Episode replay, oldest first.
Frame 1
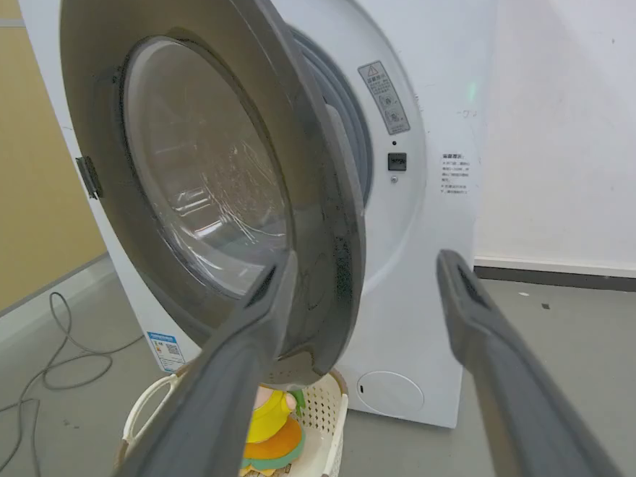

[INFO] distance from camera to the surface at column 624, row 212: 30.0 inches.
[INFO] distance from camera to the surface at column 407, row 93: 15.0 inches.
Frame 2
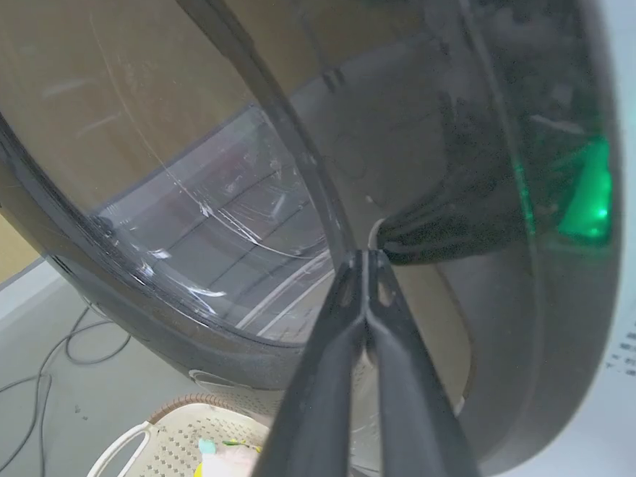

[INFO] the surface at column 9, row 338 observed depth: 35.6 inches.
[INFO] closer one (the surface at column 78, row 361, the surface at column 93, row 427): The surface at column 93, row 427.
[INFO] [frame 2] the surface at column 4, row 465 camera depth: 25.7 inches.
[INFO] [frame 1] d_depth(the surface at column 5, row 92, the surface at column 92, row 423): 9.6 inches.
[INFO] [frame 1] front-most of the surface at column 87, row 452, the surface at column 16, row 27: The surface at column 87, row 452.
